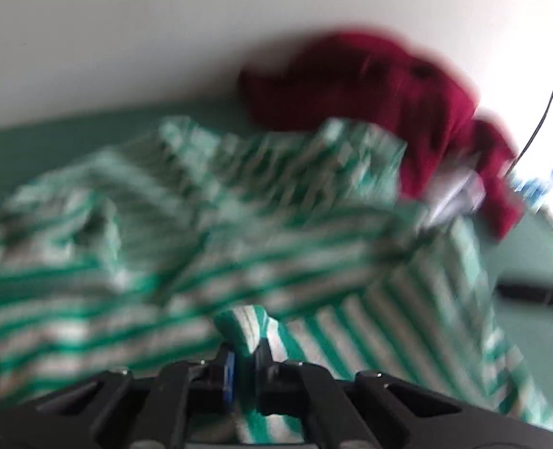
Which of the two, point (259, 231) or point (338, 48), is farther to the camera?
point (338, 48)

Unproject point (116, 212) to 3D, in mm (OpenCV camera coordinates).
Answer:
(-105, -9, 222)

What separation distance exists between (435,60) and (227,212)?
395 mm

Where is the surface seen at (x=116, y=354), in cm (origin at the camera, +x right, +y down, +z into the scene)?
(-8.0, 6.4, 15.7)

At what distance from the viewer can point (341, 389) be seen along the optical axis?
0.269 ft

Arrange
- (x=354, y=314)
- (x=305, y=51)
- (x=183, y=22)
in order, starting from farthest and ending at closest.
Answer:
(x=305, y=51) → (x=183, y=22) → (x=354, y=314)

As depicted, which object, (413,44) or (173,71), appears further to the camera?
(413,44)

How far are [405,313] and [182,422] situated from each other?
6.21 inches

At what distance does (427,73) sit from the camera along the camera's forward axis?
0.417m

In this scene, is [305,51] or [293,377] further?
[305,51]

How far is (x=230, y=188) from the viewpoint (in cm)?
25.9

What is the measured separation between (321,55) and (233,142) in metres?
0.191

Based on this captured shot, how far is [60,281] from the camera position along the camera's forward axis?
0.157 meters

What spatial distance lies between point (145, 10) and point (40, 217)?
0.873ft

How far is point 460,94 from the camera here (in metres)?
0.392

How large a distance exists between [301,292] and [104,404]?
0.494 ft

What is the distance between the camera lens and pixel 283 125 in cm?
37.7

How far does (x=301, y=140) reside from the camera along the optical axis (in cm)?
28.0

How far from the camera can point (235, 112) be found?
0.411 metres

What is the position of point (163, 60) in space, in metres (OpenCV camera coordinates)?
(-0.123, -0.188, 0.359)

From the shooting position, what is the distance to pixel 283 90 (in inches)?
16.05

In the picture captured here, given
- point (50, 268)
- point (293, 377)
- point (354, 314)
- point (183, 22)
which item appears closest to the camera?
point (293, 377)

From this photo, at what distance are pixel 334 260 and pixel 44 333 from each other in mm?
173
